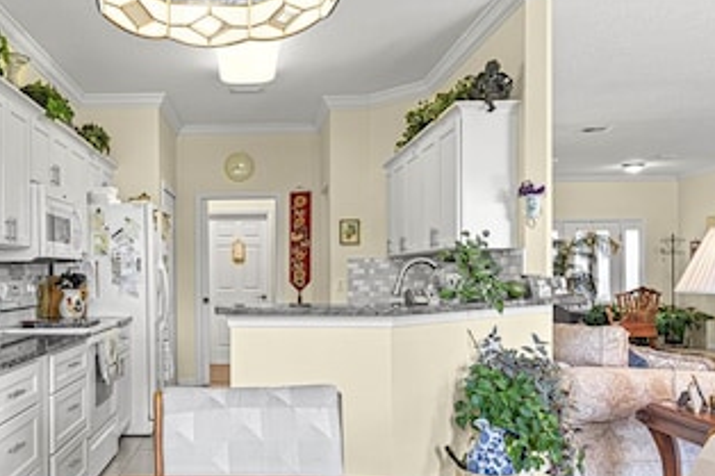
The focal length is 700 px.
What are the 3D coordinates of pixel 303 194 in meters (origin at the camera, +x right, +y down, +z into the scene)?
(-0.52, -0.39, 6.46)

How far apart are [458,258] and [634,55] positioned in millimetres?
2586

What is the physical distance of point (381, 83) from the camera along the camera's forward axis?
556cm

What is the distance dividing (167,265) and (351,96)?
2096mm

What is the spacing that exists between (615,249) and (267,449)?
1076 cm

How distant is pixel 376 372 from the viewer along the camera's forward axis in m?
2.87

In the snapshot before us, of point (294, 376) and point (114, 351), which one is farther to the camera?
point (114, 351)

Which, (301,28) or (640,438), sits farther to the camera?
(640,438)

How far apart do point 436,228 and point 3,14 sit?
111 inches

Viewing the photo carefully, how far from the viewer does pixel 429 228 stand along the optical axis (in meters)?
4.61

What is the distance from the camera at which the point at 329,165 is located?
605 cm

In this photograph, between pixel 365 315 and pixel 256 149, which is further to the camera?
pixel 256 149

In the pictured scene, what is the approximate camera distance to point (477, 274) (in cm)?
348

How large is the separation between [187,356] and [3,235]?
3528mm

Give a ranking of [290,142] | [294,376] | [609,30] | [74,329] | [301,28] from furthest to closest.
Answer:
[290,142], [609,30], [74,329], [294,376], [301,28]

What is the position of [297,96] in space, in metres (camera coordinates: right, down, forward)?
(-0.52, -1.15, 5.73)

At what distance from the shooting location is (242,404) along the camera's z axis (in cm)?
170

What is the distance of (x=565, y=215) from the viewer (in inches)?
458

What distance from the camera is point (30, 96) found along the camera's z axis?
11.8ft

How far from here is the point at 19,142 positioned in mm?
3316

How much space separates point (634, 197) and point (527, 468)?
31.4 feet

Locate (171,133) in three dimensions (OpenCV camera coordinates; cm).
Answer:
(-172, -97, 625)

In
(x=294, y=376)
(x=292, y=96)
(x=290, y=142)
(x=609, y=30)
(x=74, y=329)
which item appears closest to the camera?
(x=294, y=376)
